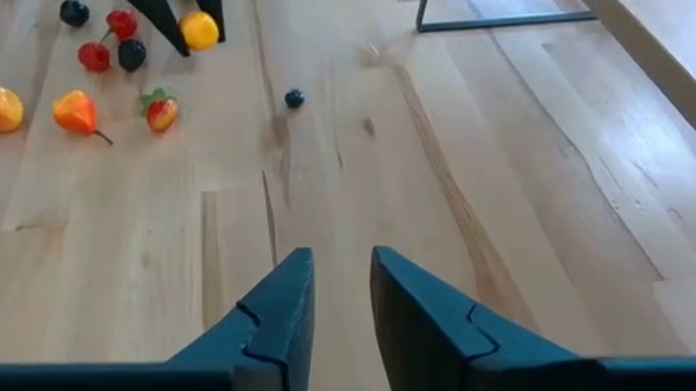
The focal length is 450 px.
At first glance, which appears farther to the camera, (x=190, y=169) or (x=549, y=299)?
(x=190, y=169)

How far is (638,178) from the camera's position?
1.112 feet

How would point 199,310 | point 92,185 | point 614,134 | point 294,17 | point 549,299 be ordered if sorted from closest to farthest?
point 199,310 → point 549,299 → point 92,185 → point 614,134 → point 294,17

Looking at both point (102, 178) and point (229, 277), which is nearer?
point (229, 277)

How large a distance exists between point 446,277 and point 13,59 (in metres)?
0.403

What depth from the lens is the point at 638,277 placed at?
0.955 feet

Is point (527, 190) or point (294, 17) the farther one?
point (294, 17)

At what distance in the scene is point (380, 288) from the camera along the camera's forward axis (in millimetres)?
101

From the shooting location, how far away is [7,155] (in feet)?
1.019

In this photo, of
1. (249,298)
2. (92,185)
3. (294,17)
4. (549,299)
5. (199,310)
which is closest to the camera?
(249,298)

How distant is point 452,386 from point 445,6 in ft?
1.475

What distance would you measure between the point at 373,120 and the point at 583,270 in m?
0.174

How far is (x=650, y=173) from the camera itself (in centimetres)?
34.1

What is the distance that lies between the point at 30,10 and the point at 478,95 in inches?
17.00

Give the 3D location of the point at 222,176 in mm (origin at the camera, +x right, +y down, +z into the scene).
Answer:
(-88, -13, 313)

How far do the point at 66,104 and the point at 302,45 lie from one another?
0.200 meters

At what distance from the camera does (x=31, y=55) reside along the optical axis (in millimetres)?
378

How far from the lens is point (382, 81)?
1.258ft

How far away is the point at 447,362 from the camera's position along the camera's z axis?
0.225 ft

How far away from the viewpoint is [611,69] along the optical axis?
1.346 feet

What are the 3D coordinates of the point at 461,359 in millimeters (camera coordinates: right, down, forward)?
(15, 22, 64)

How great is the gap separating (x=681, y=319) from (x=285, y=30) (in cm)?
36.3

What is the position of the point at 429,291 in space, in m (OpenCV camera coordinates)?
(0.014, 0.017, 0.084)
